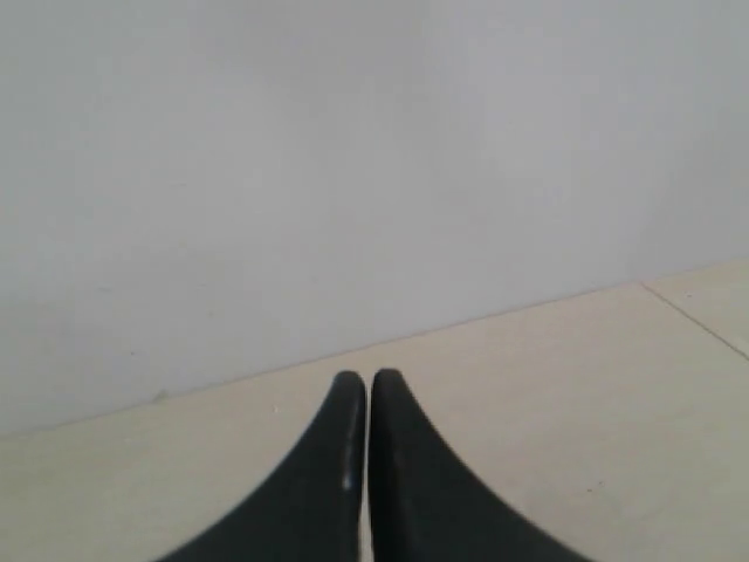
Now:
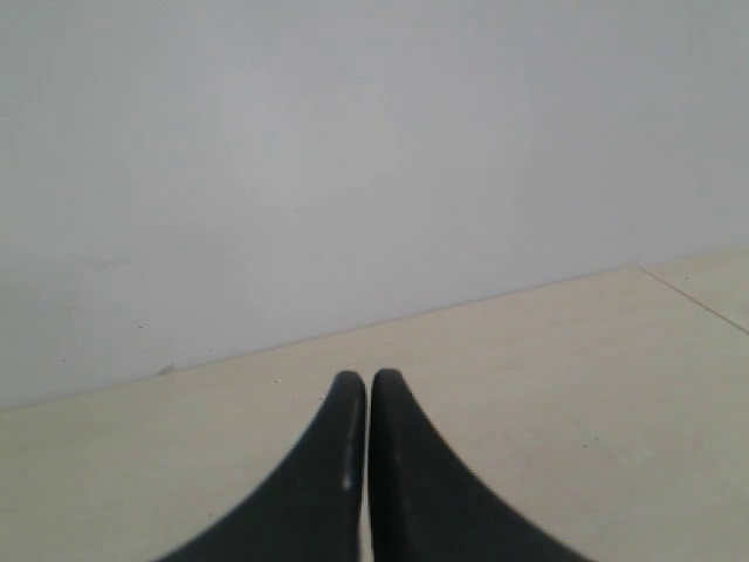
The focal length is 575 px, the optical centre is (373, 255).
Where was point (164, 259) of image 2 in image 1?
[156, 285]
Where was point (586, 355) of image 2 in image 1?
[588, 384]
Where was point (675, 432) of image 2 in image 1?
[680, 475]
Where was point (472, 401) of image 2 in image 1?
[472, 435]
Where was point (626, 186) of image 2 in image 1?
[626, 203]
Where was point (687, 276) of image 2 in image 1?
[688, 294]
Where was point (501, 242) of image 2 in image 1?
[499, 262]
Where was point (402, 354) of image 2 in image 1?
hidden
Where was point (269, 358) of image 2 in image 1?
[266, 383]
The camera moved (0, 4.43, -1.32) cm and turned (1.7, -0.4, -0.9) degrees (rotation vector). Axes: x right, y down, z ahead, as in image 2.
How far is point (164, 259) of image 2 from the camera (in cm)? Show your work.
In image 1: (156, 285)
Lens distortion: small
Without the rotation = (156, 285) rotated by (-1.7, 0.4, 0.9) degrees = (160, 299)
Parallax in y = 299 − 259 = 40 px
Pixels from centre = 299 − 255 = 44 px
Depth = (focal length × move down − pixels from centre × move ahead) / parallax = (575 × 4.43 − 44 × (-1.32)) / 40 = (2547.25 − (-58.08)) / 40 = 2605.33 / 40 = 65.1 cm
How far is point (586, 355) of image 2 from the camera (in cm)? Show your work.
In image 1: (588, 384)
Lens distortion: small
Without the rotation = (588, 384) rotated by (-1.7, 0.4, 0.9) degrees = (592, 406)
Parallax in y = 406 − 355 = 51 px
Pixels from centre = 406 − 255 = 151 px
Depth = (focal length × move down − pixels from centre × move ahead) / parallax = (575 × 4.43 − 151 × (-1.32)) / 51 = (2547.25 − (-199.32)) / 51 = 2746.57 / 51 = 53.9 cm
